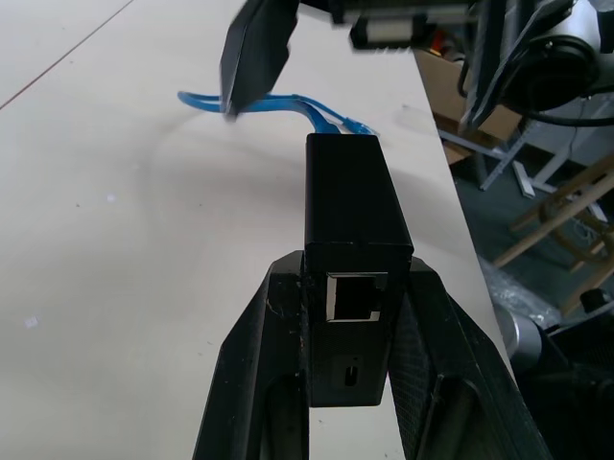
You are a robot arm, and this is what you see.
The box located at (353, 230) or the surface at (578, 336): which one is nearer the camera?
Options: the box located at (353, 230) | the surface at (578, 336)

the box located at (353, 230)

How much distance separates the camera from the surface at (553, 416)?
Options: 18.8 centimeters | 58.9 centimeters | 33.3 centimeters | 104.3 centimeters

33.3 centimeters

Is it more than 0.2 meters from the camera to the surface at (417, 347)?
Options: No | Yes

No

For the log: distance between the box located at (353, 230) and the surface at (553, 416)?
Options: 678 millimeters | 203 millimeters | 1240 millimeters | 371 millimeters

371 millimeters

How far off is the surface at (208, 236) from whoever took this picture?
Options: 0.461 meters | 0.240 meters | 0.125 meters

0.240 meters

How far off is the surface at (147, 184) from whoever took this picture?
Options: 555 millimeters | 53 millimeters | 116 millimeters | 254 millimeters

254 millimeters

